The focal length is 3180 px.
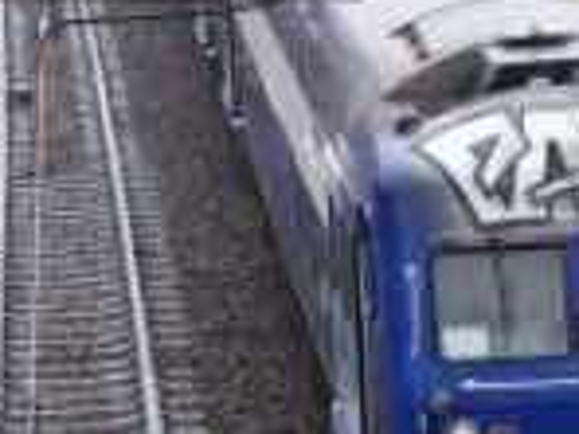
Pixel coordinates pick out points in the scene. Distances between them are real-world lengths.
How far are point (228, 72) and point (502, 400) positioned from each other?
13261 millimetres

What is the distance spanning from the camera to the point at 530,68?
16.4m

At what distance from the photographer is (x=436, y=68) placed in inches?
658

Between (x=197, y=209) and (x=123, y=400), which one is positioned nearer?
(x=123, y=400)

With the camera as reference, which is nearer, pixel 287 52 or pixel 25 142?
pixel 287 52

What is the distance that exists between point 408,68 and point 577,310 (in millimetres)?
2031

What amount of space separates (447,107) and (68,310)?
901 cm

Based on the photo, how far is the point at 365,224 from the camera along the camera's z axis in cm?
1622

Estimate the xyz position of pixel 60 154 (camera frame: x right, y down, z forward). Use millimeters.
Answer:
(-2267, -619, 31423)

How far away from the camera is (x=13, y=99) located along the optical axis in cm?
3437

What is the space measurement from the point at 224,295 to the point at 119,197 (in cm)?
421

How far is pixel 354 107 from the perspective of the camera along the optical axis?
58.2 ft

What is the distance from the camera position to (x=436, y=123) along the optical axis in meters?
15.8

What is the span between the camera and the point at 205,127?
32352 mm

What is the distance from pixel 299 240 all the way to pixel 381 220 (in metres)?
5.02

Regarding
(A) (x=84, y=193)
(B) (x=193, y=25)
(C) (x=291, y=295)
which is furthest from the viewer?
(B) (x=193, y=25)

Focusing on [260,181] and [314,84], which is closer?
[314,84]

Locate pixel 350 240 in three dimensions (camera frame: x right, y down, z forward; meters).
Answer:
(0.32, 0.12, 16.91)

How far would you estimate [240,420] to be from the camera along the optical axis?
834 inches

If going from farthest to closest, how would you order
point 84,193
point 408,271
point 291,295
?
point 84,193 → point 291,295 → point 408,271

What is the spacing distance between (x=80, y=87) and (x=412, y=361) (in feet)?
65.8

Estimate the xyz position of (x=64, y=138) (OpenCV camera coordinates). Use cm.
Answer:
(-229, -80, 3228)

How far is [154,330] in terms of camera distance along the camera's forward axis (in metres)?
23.8
